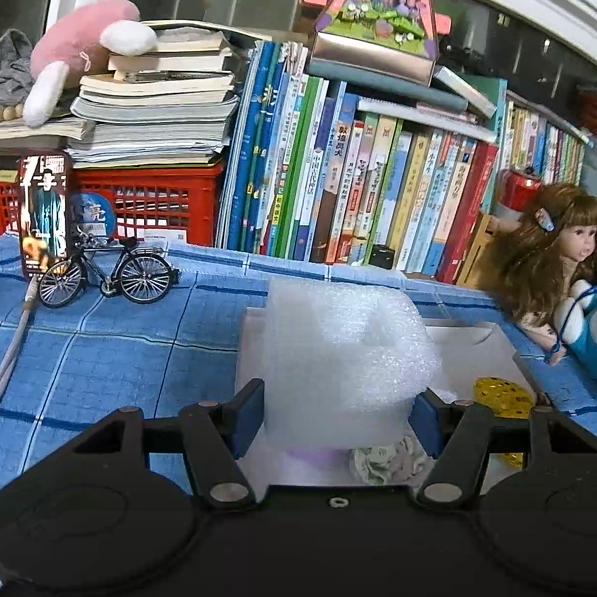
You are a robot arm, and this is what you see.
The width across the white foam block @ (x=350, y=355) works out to 6.0 centimeters.
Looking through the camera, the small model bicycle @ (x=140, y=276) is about 37.9 centimeters away.
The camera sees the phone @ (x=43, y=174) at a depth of 30.2 centimeters.
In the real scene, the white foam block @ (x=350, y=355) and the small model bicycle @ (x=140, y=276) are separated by 35.1 centimeters, point to point.
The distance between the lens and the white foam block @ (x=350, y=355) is 12.0 centimeters.
